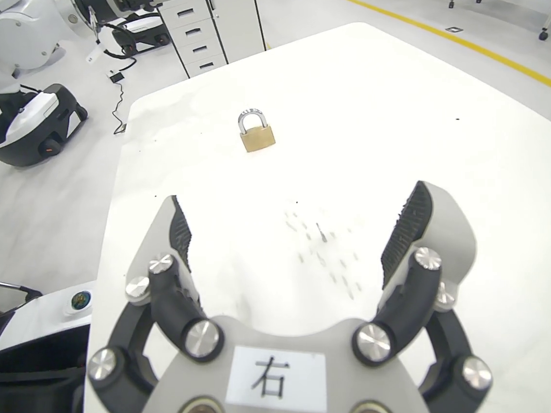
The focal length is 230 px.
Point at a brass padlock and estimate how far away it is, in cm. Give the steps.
Pixel: (257, 138)
Edge pixels: (240, 133), (268, 124)
Size in pixels = sqrt((268 - 240)^2 + (133 - 124)^2) = 29 px
True size: about 3.9 cm
Distance from the camera = focal length * true size / size in pixels = 230 * 3.9 / 29 = 30.9 cm
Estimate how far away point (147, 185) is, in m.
0.333
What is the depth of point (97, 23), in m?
0.299
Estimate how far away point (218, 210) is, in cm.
27.4
